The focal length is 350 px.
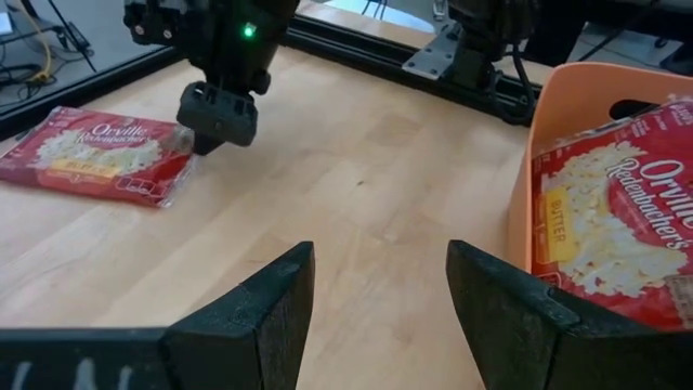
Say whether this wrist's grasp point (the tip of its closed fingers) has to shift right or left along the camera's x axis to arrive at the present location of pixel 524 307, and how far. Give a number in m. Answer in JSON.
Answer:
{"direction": "right", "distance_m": 0.023}

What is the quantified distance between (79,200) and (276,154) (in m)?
0.178

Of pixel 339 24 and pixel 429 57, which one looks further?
pixel 339 24

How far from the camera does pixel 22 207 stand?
299 millimetres

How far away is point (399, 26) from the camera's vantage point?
1.864 feet

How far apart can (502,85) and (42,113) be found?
533 millimetres

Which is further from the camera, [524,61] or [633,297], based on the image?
[524,61]

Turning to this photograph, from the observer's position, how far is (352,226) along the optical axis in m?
0.299

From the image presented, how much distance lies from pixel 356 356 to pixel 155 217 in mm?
204

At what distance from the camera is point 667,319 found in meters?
0.133

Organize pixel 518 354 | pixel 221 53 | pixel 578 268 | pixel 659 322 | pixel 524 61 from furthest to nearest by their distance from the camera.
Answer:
pixel 524 61 → pixel 221 53 → pixel 578 268 → pixel 659 322 → pixel 518 354

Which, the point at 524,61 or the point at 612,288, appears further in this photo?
the point at 524,61

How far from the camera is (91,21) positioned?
254.2 centimetres

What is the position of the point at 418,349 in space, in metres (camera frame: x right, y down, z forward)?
(0.046, 0.099, 0.230)

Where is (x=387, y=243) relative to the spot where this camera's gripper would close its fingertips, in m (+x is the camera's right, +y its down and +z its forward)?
(0.021, 0.018, 0.179)

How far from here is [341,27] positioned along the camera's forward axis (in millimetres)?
541

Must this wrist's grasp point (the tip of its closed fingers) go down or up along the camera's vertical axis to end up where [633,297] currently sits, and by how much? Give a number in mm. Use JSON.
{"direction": "down", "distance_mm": 22}

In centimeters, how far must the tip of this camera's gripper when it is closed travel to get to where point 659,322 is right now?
11.6

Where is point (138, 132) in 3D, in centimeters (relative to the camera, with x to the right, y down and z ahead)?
(-21.3, -6.6, 35.1)

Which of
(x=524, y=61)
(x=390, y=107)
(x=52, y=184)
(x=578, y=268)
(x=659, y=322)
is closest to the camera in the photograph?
(x=659, y=322)

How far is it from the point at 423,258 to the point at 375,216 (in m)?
0.056

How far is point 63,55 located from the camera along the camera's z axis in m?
2.201

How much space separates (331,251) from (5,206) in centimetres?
28.5

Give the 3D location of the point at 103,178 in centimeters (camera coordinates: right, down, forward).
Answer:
(-21.9, -1.8, 31.0)

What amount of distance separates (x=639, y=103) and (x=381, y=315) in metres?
0.241

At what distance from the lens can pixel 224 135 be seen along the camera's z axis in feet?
0.856

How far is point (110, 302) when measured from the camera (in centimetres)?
24.4
